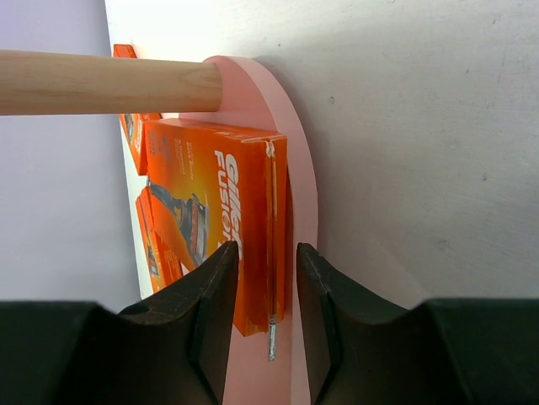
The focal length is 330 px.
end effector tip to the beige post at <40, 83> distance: 12.8 cm
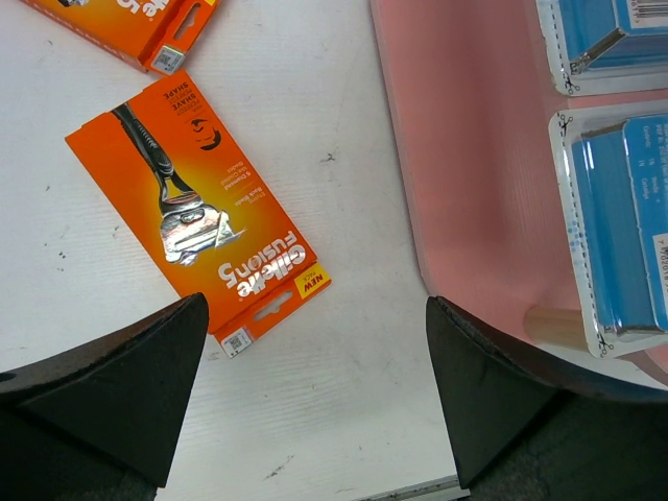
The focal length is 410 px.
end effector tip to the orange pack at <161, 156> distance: 21.2 cm
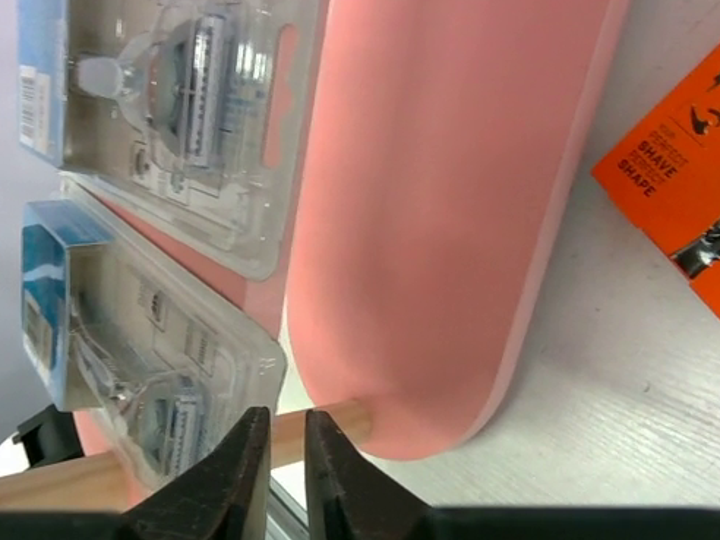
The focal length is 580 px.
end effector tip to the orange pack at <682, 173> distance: 19.5 cm
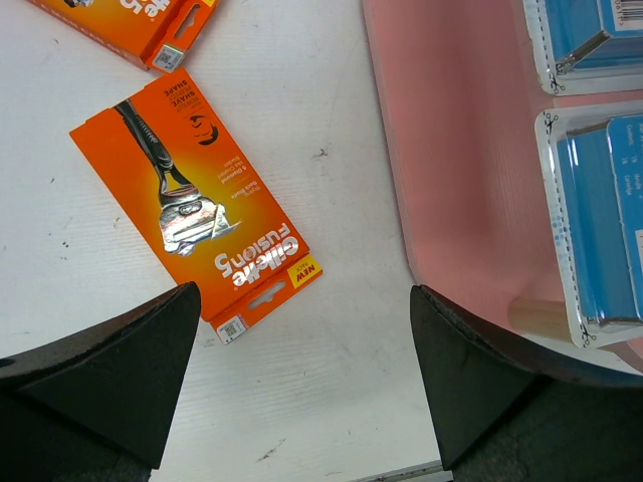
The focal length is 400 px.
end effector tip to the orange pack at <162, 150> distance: 21.0 cm
